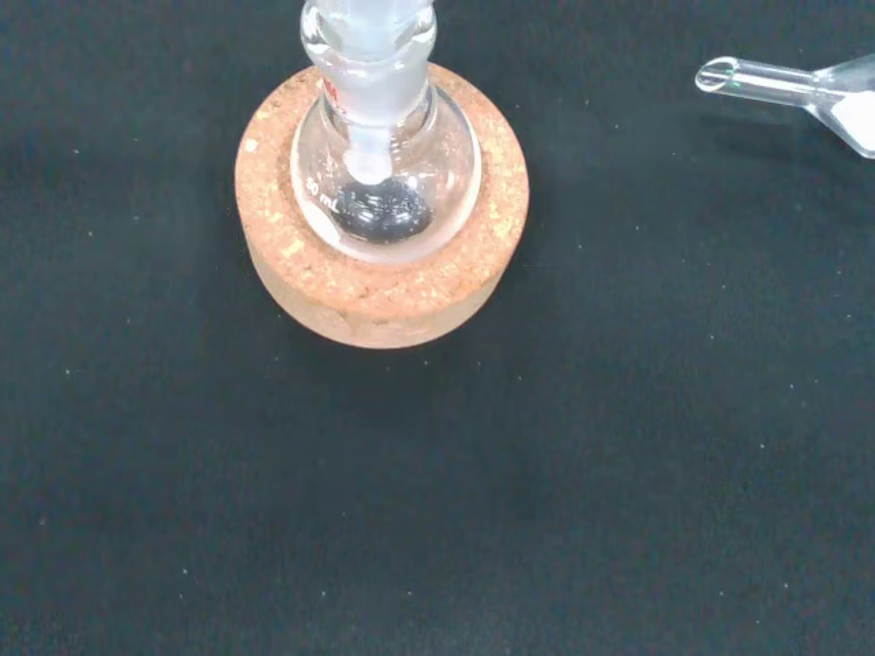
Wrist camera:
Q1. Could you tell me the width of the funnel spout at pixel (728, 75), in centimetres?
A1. 1.1

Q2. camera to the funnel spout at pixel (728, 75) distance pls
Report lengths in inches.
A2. 10.6

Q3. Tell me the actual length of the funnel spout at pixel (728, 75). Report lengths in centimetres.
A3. 3.7

